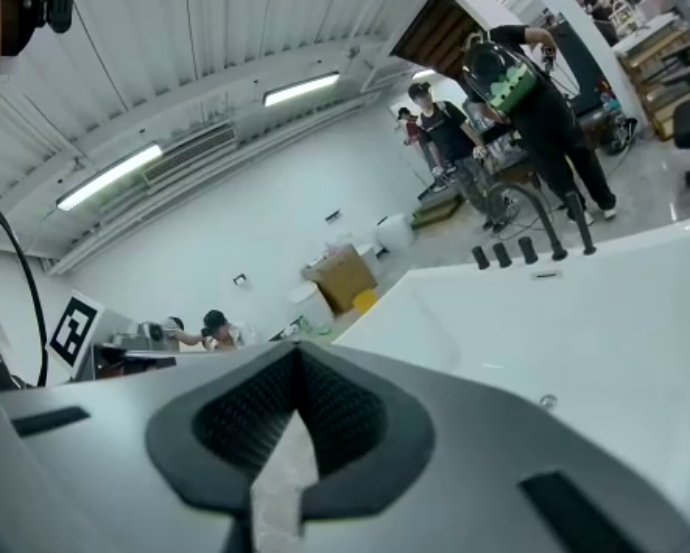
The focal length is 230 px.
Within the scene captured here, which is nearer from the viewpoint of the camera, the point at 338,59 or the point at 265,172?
the point at 338,59

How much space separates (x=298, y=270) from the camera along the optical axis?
3.25m

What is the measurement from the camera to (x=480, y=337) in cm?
98.7

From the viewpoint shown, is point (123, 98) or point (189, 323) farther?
point (189, 323)

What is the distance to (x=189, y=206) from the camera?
2.64 m

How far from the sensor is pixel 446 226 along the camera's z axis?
9.549 ft

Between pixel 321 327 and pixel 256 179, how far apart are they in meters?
2.22

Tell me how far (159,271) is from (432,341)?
317.1 centimetres

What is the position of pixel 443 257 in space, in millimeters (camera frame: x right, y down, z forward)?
(985, -165, 2349)

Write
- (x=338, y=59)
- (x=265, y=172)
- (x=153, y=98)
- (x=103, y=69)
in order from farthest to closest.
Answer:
(x=265, y=172), (x=338, y=59), (x=153, y=98), (x=103, y=69)

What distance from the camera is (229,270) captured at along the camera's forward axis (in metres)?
2.90

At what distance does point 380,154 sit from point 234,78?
2791mm

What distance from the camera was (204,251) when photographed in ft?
9.05

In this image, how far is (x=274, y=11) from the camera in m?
1.10

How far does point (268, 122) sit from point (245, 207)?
1.28 metres

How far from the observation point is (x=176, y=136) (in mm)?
1763

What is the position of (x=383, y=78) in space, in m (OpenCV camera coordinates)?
(0.797, -3.164, 3.064)

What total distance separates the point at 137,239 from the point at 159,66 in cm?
232.8

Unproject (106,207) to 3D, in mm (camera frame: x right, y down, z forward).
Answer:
(-2800, -699, 1822)

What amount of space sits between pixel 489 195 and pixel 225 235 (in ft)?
10.11

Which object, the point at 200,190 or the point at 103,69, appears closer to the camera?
the point at 103,69

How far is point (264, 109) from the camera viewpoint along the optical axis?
7.630ft

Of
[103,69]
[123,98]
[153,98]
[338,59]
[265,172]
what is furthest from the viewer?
[265,172]
